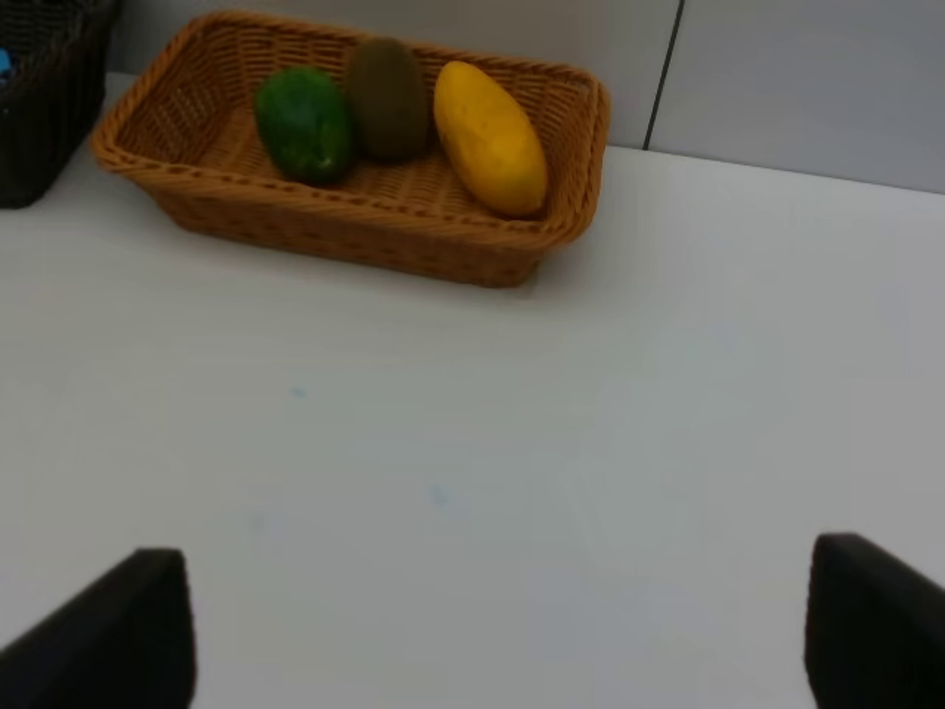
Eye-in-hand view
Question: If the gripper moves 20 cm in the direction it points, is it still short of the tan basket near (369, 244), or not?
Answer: Yep.

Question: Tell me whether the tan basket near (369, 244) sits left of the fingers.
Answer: Yep.

